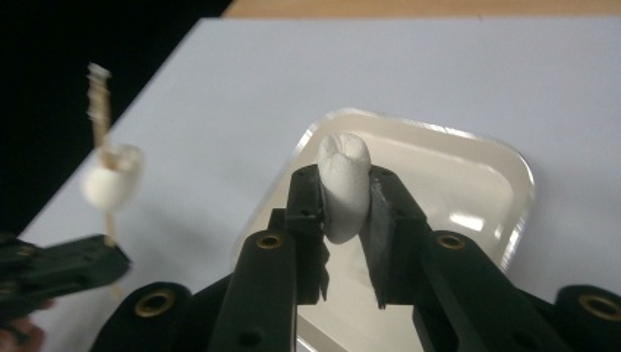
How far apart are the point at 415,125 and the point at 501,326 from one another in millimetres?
174

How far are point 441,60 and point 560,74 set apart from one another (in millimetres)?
78

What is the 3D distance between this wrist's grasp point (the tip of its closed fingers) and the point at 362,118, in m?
0.135

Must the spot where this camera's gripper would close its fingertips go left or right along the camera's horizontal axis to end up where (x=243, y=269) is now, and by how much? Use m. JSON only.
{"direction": "left", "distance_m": 0.022}

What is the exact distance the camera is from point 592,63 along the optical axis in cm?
19.7

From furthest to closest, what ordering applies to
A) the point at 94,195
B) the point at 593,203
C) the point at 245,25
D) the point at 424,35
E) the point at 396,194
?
the point at 245,25 → the point at 424,35 → the point at 593,203 → the point at 94,195 → the point at 396,194

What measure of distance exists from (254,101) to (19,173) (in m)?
0.567

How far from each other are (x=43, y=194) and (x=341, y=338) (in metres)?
0.711

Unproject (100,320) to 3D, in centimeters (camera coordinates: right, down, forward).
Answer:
(-17.9, 12.4, 27.0)

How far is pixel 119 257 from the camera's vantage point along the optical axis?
14.5 centimetres

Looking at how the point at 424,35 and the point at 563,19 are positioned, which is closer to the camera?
the point at 563,19

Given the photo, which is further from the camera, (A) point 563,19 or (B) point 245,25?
(B) point 245,25

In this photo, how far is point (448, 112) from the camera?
0.224 m

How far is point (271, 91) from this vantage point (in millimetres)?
325

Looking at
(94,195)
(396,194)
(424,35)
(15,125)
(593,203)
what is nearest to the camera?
(396,194)

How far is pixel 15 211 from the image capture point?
0.610 metres

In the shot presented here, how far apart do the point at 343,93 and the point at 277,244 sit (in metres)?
0.228

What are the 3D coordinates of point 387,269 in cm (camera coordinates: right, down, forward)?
(1.9, 2.3, 7.8)

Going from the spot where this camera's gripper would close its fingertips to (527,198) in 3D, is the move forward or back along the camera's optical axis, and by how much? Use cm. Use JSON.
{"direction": "forward", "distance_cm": 4.6}

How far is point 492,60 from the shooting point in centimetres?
23.0

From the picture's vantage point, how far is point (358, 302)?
18.5 cm

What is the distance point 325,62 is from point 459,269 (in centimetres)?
27.9

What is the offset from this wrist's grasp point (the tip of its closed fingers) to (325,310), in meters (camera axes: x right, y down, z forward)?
(0.001, 0.075, 0.079)

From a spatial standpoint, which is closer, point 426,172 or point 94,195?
point 94,195

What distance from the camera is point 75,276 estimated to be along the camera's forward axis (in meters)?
0.138

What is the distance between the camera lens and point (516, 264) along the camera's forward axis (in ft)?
0.536

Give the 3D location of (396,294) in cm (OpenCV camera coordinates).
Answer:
(2.2, 3.0, 8.0)
